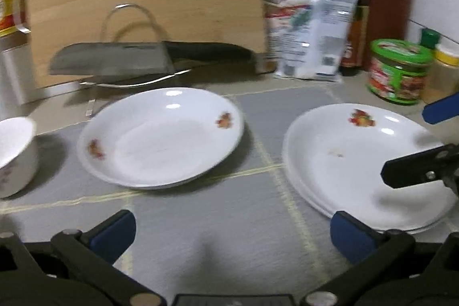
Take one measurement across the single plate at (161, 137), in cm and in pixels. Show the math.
Real span ≈ 17.9 cm
Opposite edges: (77, 157), (244, 120)
Span in pixels = sqrt((244 - 77)^2 + (157 - 120)^2) = 171 px
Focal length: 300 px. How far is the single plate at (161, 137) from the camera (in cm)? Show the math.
Depth = focal length * real span / span in pixels = 300 * 17.9 / 171 = 31.4 cm
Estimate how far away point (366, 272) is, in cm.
6.9
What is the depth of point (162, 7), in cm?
38.5
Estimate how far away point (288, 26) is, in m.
0.44
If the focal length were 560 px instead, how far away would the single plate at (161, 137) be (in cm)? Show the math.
Depth = focal length * real span / span in pixels = 560 * 17.9 / 171 = 58.6 cm
